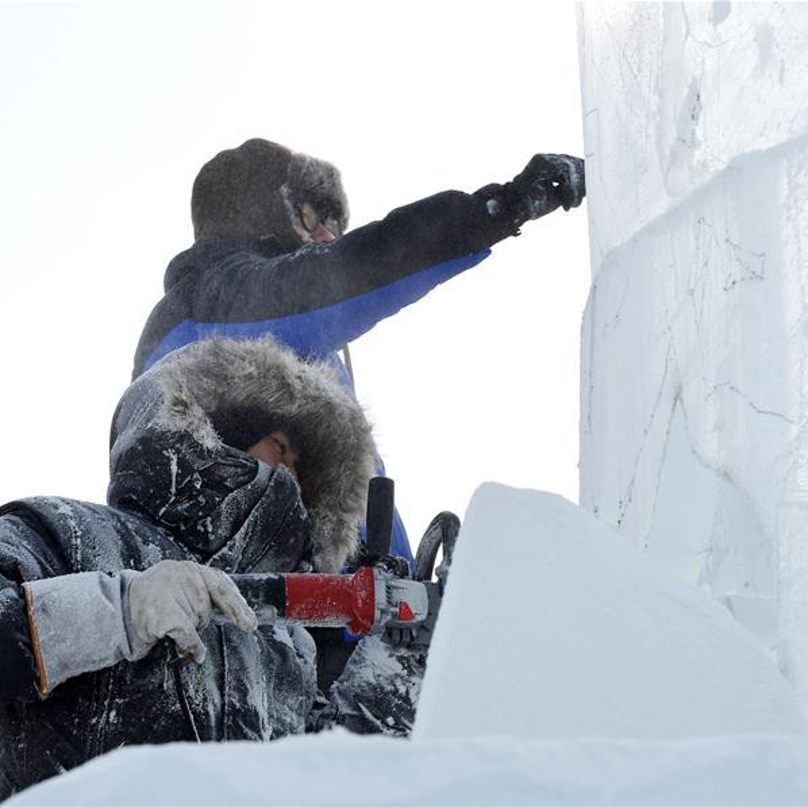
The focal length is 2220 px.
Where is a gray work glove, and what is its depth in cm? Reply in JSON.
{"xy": [124, 615], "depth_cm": 286.7}
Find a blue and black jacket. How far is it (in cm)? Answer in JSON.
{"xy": [323, 283], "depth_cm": 376.0}
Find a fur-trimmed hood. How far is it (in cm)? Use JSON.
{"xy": [218, 408], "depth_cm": 341.9}
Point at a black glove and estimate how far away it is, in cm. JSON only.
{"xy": [538, 189], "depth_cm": 358.8}
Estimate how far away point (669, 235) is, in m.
2.356
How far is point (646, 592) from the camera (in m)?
2.157
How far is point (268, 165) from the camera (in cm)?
414.9
